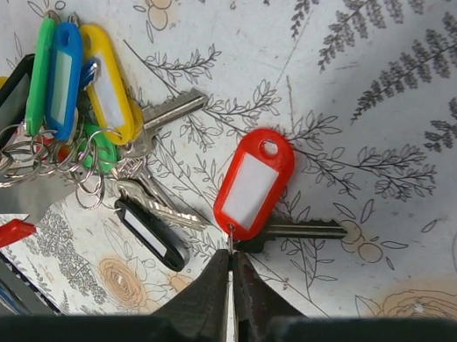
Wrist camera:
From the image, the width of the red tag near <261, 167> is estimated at 21 mm.
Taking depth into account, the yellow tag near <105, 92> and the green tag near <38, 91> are 26 mm apart.
